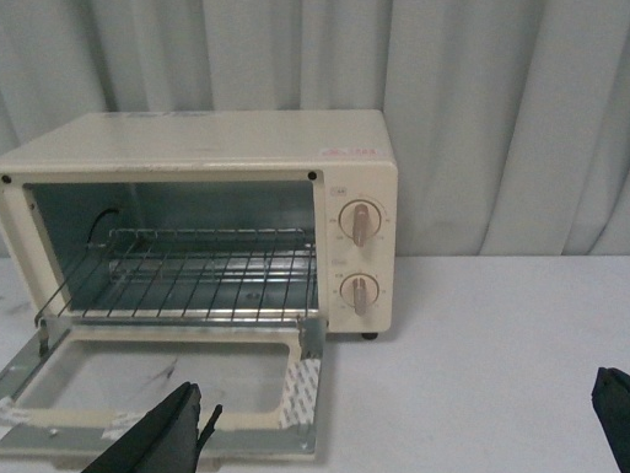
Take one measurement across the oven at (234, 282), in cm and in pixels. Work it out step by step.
Physical size ≈ 34.3 cm
Edge pixels: (23, 280), (390, 285)
Apparent size = √((390 - 23)² + (285 - 280)²) = 367 px
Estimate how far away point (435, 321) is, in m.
0.587
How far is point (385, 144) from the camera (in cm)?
46.3
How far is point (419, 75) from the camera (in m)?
0.527
